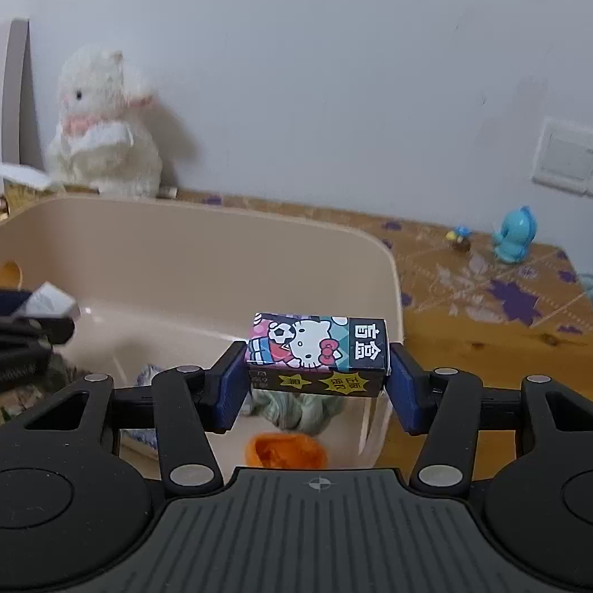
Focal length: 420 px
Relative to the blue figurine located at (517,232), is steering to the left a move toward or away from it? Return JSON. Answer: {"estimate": "away from"}
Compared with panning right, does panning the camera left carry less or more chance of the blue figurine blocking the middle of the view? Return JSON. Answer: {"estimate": "less"}
